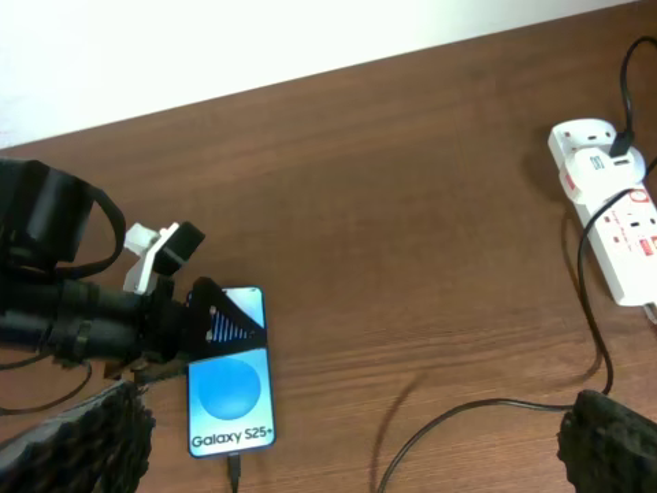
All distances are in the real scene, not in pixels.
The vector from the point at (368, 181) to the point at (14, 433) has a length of 44.9 cm.
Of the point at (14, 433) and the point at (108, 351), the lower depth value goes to the point at (108, 351).
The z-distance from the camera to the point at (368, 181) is 51.8 cm.
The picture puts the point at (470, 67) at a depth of 56.7 cm.
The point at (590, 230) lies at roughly 42.3 cm from the camera.
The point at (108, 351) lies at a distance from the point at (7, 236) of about 10.7 cm.
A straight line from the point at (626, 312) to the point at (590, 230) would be 8.5 cm long.
